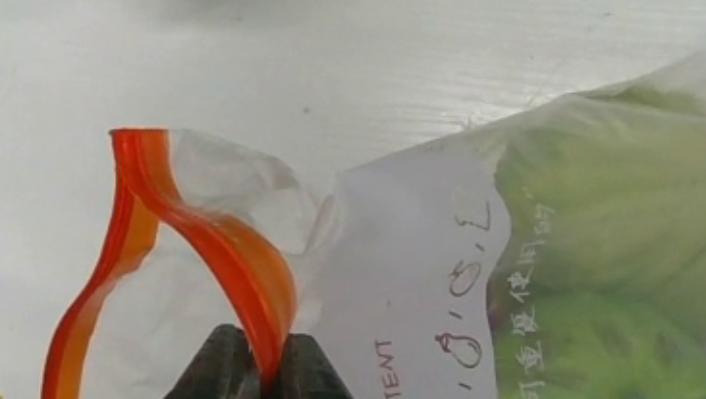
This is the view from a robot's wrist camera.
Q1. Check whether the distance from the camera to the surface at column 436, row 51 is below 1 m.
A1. yes

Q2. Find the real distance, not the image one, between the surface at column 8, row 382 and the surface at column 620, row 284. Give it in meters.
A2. 0.416 m

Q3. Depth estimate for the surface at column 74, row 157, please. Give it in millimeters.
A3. 515 mm

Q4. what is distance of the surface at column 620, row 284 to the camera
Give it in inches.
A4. 10.9 in

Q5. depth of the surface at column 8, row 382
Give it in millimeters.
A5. 530 mm

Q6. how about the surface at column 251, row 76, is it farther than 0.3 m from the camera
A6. yes

